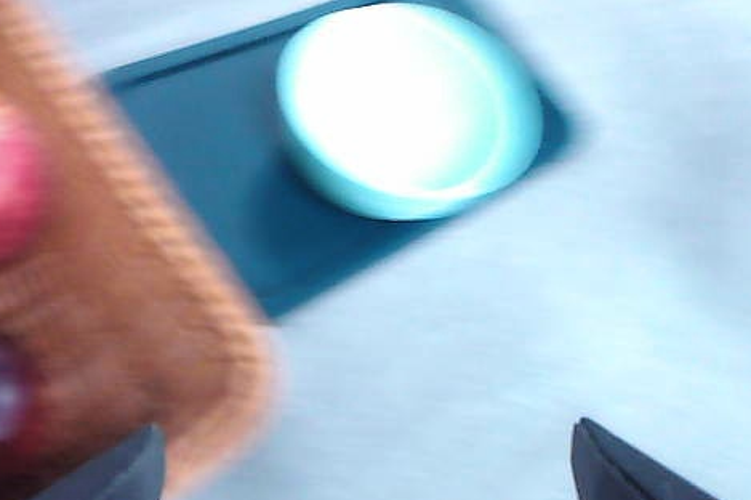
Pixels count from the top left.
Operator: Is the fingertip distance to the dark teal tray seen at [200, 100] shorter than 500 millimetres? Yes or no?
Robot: Yes.
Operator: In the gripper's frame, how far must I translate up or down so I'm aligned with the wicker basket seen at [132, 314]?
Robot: Down: 55 millimetres.
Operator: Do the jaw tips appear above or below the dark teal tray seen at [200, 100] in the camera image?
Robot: Below.
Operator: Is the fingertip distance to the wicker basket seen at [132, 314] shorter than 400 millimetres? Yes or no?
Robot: Yes.
